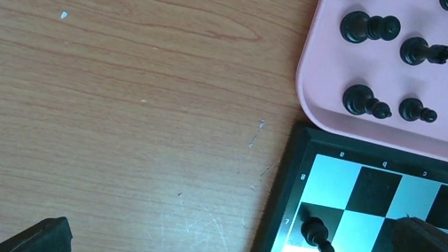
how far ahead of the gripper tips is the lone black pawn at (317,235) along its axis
roughly 94 mm

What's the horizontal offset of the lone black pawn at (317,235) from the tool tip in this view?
54 mm to the right

